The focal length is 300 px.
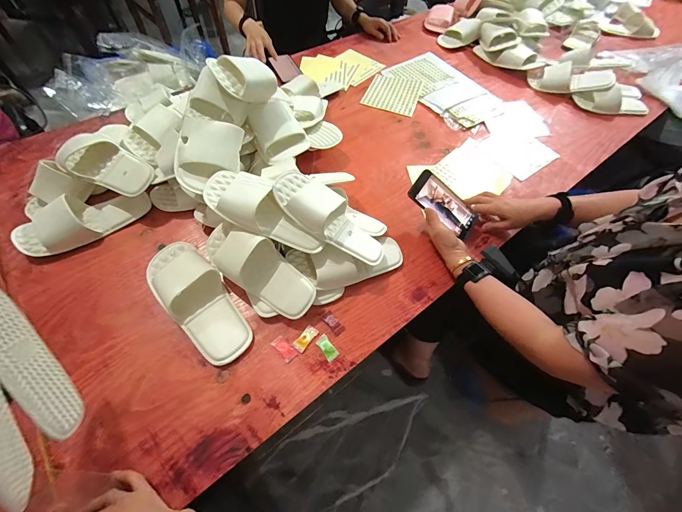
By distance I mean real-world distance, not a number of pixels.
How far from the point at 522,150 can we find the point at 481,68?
0.38m

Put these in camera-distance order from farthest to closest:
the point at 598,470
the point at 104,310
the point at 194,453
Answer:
the point at 598,470 > the point at 104,310 > the point at 194,453

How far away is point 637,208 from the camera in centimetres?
47.2

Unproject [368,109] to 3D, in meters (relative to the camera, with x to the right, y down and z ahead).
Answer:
(0.079, -0.418, 0.855)

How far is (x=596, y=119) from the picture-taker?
2.803 feet

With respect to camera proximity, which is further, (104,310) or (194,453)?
(104,310)

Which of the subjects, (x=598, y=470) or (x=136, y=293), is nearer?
(x=136, y=293)

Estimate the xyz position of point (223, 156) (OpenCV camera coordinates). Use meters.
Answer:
(-0.221, -0.186, 0.560)

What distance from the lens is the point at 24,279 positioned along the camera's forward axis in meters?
0.54

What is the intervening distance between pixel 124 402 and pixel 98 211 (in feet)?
1.27

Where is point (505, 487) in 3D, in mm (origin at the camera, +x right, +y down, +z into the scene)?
(450, 631, 817)

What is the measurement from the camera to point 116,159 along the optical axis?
60.5cm

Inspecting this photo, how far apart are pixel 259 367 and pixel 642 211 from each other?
2.140 ft

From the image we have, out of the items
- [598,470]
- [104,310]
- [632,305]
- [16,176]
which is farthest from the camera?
[598,470]

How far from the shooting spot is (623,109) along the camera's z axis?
86.5cm

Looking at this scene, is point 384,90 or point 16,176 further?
point 384,90

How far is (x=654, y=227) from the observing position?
409 mm

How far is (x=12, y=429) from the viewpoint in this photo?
283 millimetres

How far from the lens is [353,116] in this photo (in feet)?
2.74

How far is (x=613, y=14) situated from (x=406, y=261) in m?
1.35

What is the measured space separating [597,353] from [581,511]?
30.76 inches

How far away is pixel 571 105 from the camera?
0.89 m

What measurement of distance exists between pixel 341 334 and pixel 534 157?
0.69 meters
